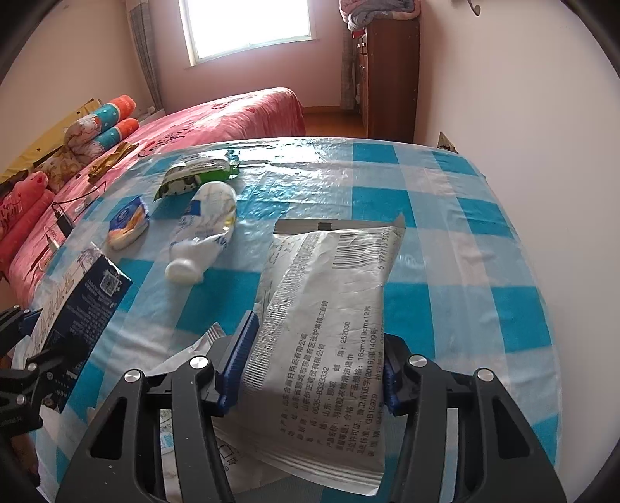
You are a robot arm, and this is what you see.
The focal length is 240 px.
camera range to the spot at (381, 368): 0.08 m
camera range to the spot at (189, 235): 0.17 m
camera range to the spot at (236, 58): 1.77 m
camera range to the spot at (383, 211): 0.20 m
camera range to the spot at (316, 272): 0.11 m
